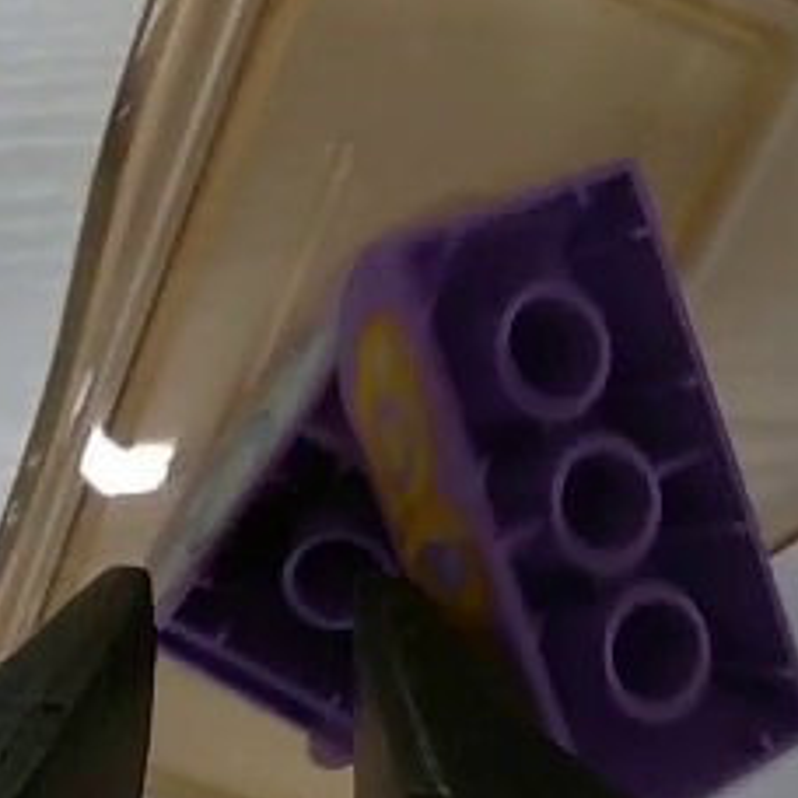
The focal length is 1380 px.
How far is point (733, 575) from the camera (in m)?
0.134
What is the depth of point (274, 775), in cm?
22.4
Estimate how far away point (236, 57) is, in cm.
17.7
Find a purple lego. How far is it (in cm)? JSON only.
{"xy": [544, 446], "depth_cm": 12.9}
